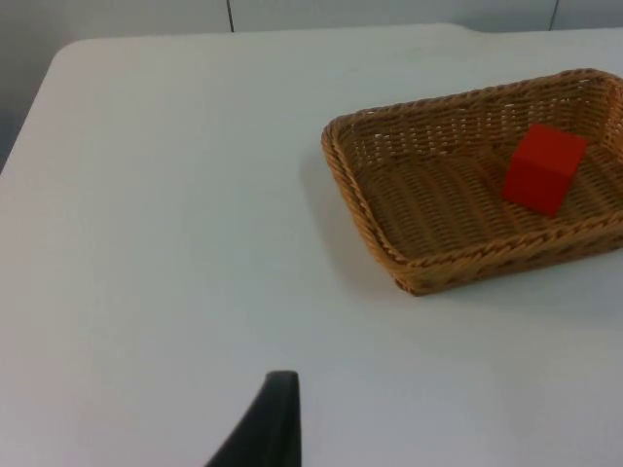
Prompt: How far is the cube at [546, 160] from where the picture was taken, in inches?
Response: 19.1 in

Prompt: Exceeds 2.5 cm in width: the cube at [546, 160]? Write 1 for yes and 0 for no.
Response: 1

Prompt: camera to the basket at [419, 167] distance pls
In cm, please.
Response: 56.7 cm

